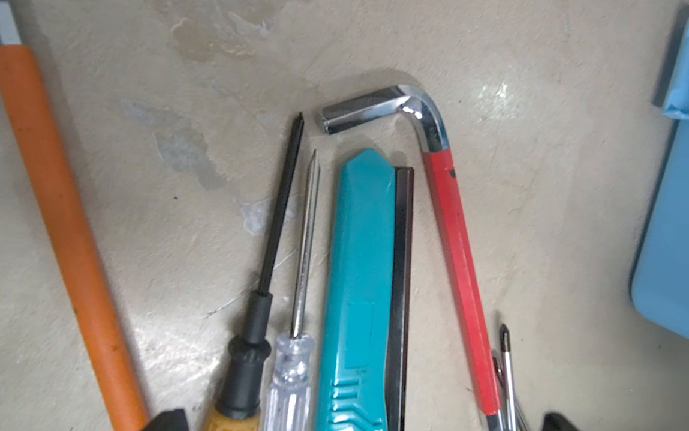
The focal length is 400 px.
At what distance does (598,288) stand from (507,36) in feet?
0.46

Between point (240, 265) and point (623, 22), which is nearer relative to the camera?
point (240, 265)

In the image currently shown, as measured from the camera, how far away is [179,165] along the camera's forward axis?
0.15 m

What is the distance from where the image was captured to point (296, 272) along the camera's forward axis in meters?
0.17

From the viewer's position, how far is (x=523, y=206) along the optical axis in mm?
195

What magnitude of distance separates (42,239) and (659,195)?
0.928 ft

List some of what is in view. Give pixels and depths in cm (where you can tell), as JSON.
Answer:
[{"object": "red hex key", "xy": [458, 259], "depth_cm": 17.8}, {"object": "black hex key", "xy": [402, 326], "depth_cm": 17.7}, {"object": "orange hex key", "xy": [56, 183], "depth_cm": 12.8}, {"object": "clear screwdriver", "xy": [287, 421]}, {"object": "teal utility knife", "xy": [359, 326], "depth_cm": 16.5}]

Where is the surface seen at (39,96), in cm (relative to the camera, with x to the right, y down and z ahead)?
(-9.1, -3.3, 12.4)

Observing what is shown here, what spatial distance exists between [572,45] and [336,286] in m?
0.15

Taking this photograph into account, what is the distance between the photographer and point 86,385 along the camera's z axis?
15.0 centimetres

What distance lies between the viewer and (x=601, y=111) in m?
0.20

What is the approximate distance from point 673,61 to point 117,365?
0.29m

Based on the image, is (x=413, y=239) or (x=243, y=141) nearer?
(x=243, y=141)

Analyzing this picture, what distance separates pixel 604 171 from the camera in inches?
8.15

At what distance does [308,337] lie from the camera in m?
0.17

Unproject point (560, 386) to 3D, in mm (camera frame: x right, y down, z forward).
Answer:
(123, 91, 225)

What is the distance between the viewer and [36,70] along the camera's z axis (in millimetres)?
125

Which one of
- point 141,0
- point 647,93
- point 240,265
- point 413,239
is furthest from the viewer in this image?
point 647,93
